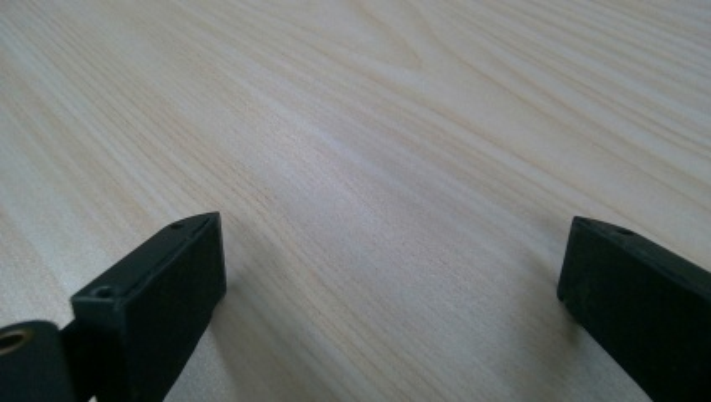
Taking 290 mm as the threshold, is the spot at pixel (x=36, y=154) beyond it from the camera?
no
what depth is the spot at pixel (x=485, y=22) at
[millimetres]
149 mm
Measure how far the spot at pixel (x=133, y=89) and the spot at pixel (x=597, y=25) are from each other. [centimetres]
18.4 cm
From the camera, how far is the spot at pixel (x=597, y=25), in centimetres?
14.8 cm
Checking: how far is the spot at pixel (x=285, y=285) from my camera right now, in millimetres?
99 mm
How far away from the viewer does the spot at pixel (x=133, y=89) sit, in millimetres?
132 mm
